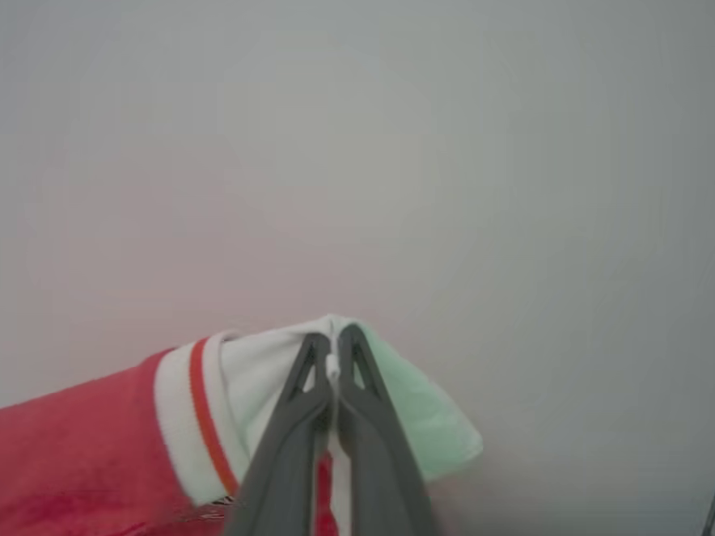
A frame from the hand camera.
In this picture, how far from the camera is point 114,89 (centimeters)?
I'd estimate 22.3 cm.
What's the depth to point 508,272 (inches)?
Approximately 9.8 in.
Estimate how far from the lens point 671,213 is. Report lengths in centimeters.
24.2 cm, roughly.
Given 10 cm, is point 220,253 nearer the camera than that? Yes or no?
No
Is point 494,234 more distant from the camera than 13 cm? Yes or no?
Yes
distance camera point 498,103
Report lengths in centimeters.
It's 22.7 cm away.
